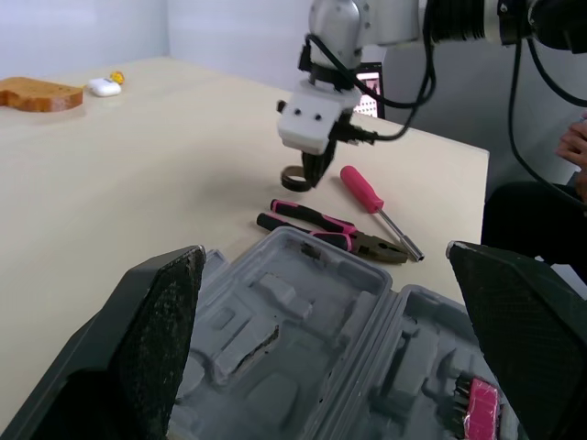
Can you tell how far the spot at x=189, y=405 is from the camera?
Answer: 0.210 m
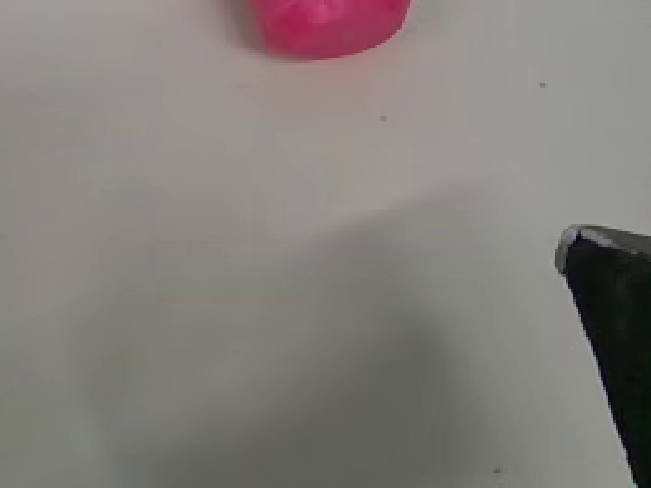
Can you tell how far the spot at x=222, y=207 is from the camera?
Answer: 0.131 m
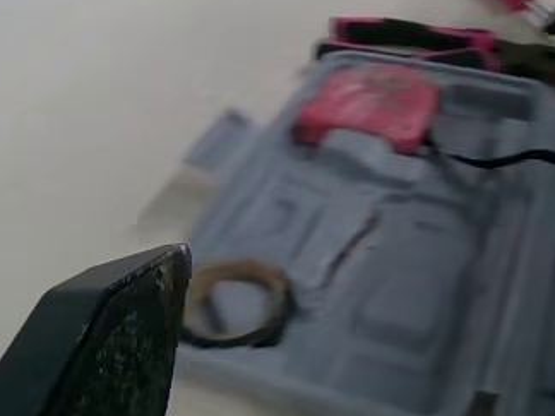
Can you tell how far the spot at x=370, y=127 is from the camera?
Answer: 0.309 m
